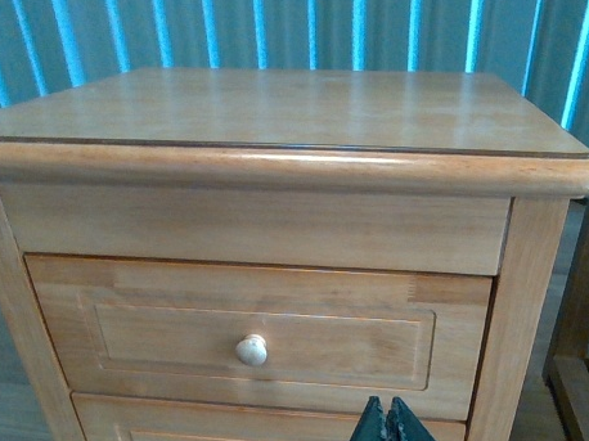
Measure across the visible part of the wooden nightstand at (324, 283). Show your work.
Real size ~ 45.4 cm
Opposite edges: (7, 319), (553, 258)
Size in the image = sqrt((553 - 7)**2 + (319 - 258)**2) = 549 px
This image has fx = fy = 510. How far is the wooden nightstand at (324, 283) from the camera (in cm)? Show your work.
Distance from the camera = focal length * real size / size in the image = 510 * 45.4 / 549 = 42.2 cm
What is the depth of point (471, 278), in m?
0.38
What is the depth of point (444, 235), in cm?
36.3
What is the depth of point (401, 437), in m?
0.08
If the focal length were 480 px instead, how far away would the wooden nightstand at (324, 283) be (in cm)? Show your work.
Distance from the camera = focal length * real size / size in the image = 480 * 45.4 / 549 = 39.7 cm
